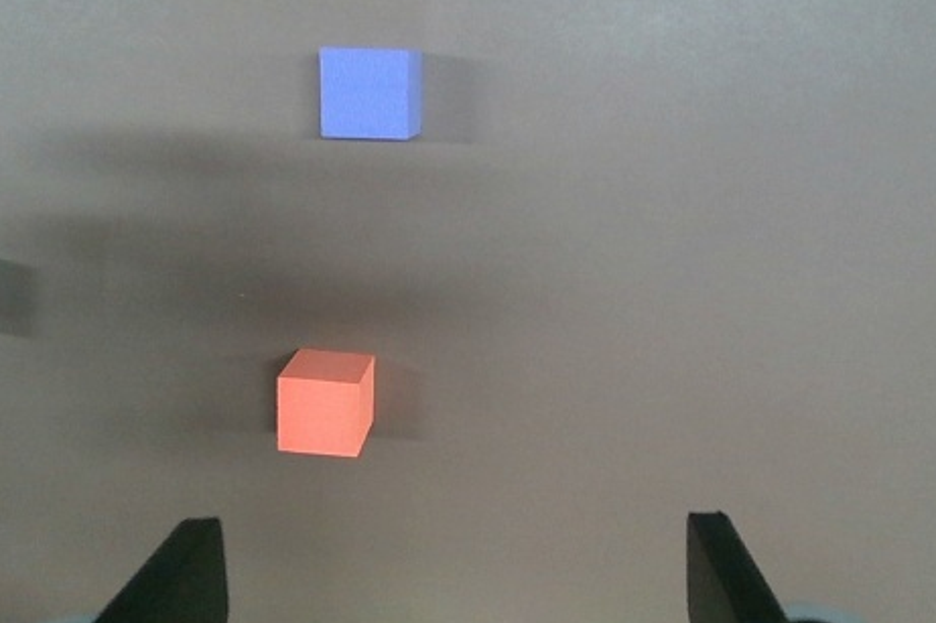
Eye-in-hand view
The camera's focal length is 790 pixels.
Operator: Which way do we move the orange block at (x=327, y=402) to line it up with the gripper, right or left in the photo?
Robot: right
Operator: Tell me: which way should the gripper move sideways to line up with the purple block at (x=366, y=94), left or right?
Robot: left
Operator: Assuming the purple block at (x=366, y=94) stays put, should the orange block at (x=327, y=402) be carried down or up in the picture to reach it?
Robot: up
